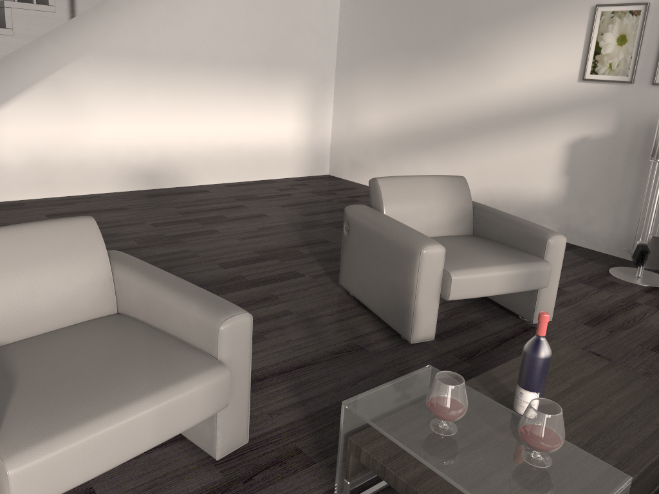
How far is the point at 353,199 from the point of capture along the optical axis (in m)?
5.98

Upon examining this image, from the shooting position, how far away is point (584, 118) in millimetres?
4657

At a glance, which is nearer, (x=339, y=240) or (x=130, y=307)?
(x=130, y=307)

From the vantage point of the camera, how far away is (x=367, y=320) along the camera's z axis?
10.2 feet

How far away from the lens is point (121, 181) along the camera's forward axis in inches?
219

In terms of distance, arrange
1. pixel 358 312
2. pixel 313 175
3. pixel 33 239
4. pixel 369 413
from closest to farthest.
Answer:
pixel 369 413, pixel 33 239, pixel 358 312, pixel 313 175

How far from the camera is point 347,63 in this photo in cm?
674

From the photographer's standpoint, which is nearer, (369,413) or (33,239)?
(369,413)

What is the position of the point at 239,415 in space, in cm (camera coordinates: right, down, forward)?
(-30, 64, 190)

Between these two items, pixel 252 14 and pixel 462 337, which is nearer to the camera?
pixel 462 337

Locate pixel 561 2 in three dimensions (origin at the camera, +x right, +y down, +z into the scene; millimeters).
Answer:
(1908, -1827, 4690)

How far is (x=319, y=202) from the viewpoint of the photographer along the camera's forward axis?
5.71 meters

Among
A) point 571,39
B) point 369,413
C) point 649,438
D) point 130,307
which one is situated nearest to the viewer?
point 369,413

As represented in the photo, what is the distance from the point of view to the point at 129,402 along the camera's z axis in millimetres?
1513

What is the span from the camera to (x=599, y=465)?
149 centimetres

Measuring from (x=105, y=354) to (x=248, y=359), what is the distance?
44 cm

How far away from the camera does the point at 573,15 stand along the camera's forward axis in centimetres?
462

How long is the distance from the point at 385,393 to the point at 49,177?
443 cm

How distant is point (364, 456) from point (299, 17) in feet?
18.5

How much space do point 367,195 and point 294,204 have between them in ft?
3.21

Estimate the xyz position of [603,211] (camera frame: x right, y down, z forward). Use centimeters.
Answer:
(222, -11, 463)

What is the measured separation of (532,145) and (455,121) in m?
0.87

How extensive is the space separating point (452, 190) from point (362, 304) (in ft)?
2.91
